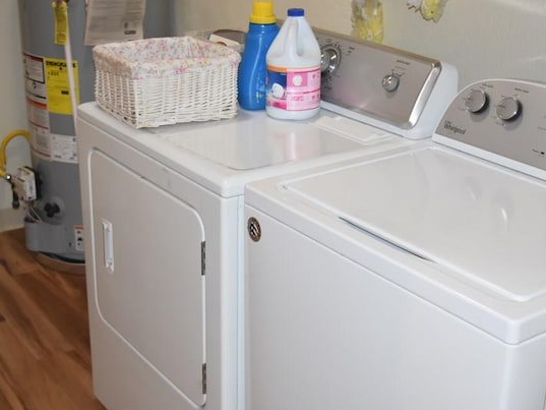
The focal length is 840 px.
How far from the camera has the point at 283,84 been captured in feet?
5.88

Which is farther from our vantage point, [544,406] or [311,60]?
[311,60]

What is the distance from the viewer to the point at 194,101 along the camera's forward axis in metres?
1.78

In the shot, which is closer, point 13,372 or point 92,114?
point 92,114

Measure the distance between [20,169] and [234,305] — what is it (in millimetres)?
1775

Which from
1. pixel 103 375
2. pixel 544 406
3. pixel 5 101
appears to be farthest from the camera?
pixel 5 101

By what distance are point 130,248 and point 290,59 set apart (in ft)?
1.78

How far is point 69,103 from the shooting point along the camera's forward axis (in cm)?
288

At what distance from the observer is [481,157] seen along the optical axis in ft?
5.30

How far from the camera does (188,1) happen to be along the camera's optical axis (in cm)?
282

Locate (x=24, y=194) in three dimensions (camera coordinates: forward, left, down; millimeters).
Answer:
(3066, 908, -37)

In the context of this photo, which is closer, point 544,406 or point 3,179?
point 544,406

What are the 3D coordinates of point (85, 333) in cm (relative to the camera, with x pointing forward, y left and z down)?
(270, 60, 41)

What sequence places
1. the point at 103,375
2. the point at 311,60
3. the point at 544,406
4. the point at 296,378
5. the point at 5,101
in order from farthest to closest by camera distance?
1. the point at 5,101
2. the point at 103,375
3. the point at 311,60
4. the point at 296,378
5. the point at 544,406

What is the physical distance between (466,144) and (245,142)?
0.43 metres

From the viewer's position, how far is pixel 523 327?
105cm

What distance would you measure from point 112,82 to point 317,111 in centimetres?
45

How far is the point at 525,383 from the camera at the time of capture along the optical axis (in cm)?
109

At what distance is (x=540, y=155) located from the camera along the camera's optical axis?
59.6 inches

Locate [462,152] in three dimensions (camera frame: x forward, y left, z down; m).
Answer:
(1.65, -0.37, -0.10)

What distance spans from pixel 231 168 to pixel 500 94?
53 cm

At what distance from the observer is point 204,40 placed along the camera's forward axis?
206 cm

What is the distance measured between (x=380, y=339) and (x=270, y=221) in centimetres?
30
